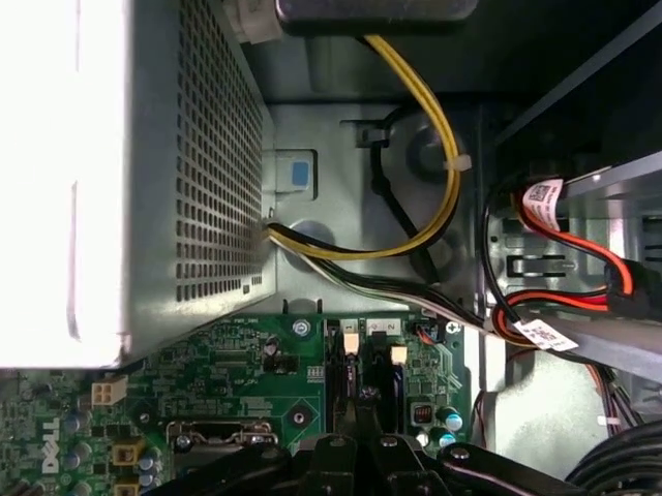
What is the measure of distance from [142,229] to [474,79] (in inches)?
6.55

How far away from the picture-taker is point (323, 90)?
19.8 cm

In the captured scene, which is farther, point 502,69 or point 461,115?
point 461,115

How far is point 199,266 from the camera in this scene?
91 millimetres

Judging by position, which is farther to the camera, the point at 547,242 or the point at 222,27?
the point at 547,242

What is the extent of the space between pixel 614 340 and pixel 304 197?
0.480 feet

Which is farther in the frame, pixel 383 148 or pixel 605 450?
pixel 383 148

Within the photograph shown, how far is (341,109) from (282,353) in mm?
128

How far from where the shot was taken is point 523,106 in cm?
20.5

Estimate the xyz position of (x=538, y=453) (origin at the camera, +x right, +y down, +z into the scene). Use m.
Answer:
(0.108, 0.103, 0.210)

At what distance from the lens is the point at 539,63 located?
0.535 ft

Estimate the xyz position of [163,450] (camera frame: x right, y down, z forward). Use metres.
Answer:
(-0.080, 0.095, 0.196)

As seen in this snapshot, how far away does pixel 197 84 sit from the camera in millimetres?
90

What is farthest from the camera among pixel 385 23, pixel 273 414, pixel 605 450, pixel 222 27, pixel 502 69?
pixel 273 414

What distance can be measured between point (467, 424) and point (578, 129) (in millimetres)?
142

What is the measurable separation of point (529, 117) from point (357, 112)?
84mm

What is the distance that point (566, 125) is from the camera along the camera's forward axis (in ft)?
0.459

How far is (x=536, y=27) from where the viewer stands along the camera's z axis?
0.450 ft

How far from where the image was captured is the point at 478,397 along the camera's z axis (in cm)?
20.6

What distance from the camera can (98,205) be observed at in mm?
58

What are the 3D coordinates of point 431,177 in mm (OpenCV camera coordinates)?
(53, -39, 211)

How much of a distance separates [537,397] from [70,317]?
22.1 centimetres

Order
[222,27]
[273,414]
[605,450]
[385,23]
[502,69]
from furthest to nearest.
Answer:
[273,414]
[502,69]
[605,450]
[222,27]
[385,23]
